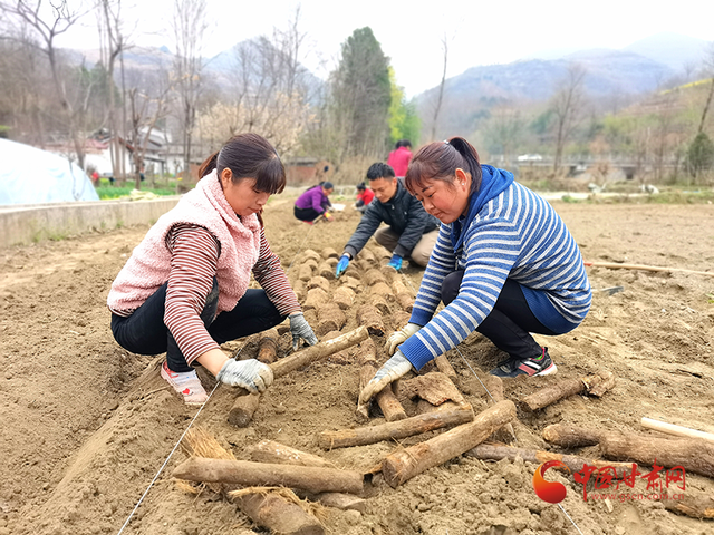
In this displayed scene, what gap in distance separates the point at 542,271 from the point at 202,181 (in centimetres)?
180

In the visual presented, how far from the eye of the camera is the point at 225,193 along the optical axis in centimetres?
221

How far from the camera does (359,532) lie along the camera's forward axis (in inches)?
57.6

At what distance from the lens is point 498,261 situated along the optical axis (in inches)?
84.1

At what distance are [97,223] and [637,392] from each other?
8.06m

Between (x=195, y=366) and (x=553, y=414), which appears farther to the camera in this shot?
(x=195, y=366)

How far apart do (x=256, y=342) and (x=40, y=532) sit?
153 cm

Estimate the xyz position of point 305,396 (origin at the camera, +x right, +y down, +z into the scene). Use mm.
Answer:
(-271, 672, 2414)

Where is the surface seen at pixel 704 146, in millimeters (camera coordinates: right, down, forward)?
(15342, -5344, 20438)

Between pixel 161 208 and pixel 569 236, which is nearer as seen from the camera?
pixel 569 236

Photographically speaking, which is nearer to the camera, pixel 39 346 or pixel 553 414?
pixel 553 414

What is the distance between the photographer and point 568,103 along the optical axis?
32.2 meters

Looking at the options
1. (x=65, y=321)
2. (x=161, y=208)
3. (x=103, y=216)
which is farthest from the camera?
(x=161, y=208)

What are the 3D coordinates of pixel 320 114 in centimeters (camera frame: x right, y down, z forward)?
(-222, -941, 2841)

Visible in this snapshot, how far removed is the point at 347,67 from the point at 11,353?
3200 cm

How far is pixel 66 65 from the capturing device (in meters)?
22.4

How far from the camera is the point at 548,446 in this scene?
1990mm

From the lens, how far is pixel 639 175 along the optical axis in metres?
23.4

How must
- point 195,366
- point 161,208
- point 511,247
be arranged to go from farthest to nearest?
1. point 161,208
2. point 195,366
3. point 511,247

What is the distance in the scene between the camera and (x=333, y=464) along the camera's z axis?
1738 millimetres

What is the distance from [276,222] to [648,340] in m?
7.65

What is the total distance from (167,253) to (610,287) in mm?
4525

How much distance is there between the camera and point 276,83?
77.4 feet
